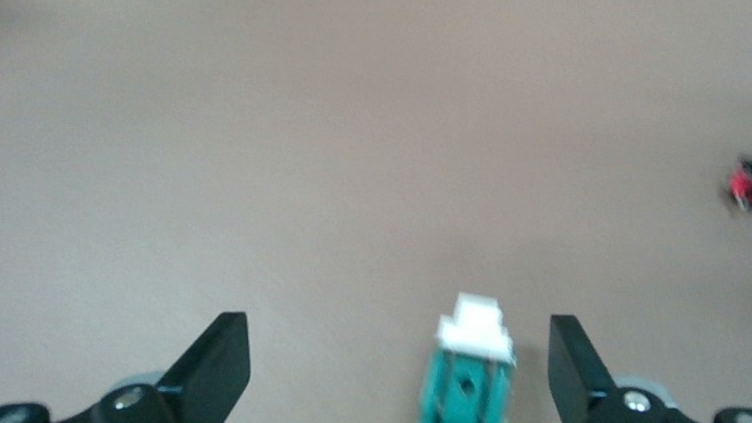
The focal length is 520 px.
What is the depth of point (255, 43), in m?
0.507
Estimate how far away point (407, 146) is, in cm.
41.5
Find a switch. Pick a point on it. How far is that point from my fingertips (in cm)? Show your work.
Where the fingertips would meet: pixel (398, 344), depth ≈ 16.4 cm
Switch: pixel (467, 402), depth ≈ 26.2 cm
Forward = object depth − fingertip depth = 26.2 − 16.4 = 9.8 cm
Right of the fingertips ≈ 2.9 cm
Down from the fingertips ≈ 6.7 cm
Total distance = √(forward² + right² + down²) = √(9.8² + 2.9² + 6.7²) = 12.2 cm
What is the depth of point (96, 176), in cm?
43.8
